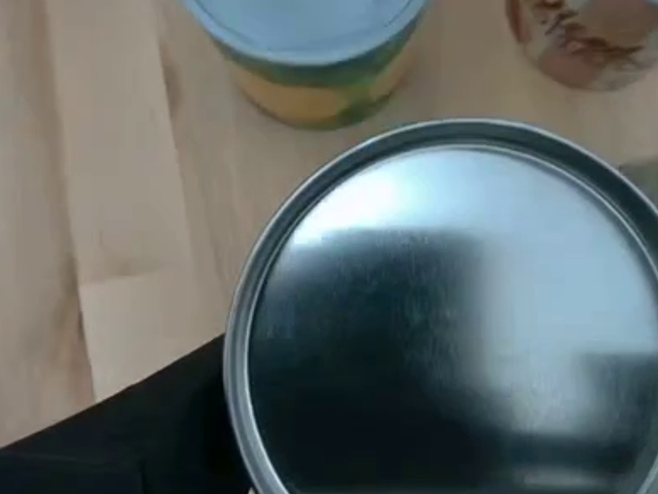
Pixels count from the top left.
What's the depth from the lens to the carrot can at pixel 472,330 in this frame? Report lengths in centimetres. 7.5 cm
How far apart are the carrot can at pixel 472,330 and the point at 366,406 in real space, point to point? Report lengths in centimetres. 1.8 cm
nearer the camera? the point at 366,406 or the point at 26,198 the point at 366,406
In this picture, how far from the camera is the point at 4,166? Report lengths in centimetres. 23.0 cm
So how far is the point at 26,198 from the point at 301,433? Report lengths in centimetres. 19.5 cm
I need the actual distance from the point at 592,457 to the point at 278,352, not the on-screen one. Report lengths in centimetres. 4.5 cm
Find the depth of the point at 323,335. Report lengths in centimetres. 7.7 cm
